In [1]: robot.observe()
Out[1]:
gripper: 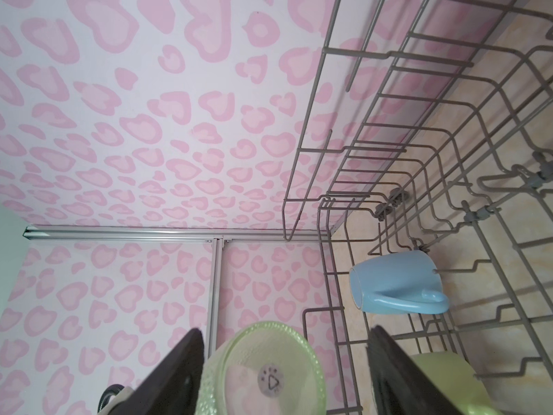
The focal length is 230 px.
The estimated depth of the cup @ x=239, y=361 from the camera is one hundred six millimetres.
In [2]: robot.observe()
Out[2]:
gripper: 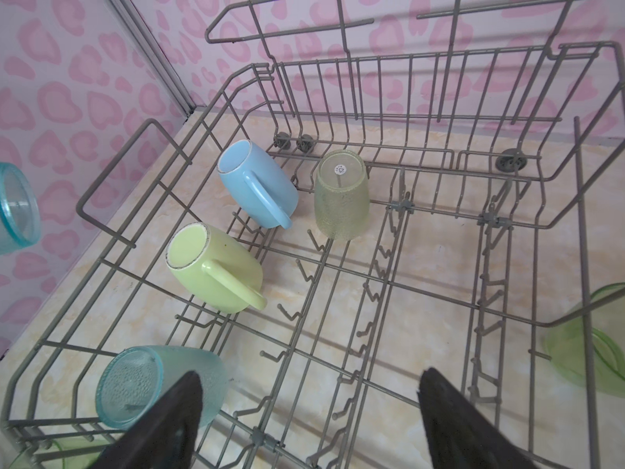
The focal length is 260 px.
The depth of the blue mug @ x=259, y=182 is three hundred twenty-nine millimetres.
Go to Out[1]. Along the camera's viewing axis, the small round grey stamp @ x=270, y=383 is one hundred three millimetres out.
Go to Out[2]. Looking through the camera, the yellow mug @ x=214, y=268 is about two hundred seventy-five millimetres away.
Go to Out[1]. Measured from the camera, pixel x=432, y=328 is three hundred seventy-two millimetres away.
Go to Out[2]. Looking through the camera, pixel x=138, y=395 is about two hundred twenty-five millimetres away.
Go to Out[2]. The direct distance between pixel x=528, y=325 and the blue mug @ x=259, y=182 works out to three hundred fifty-one millimetres.
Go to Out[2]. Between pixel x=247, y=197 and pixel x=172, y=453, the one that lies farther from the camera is pixel x=247, y=197.
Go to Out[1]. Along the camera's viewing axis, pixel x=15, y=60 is three hundred forty-seven millimetres out.
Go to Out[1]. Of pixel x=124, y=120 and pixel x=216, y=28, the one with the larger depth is pixel x=124, y=120.
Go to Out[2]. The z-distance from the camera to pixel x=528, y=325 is three hundred two millimetres.
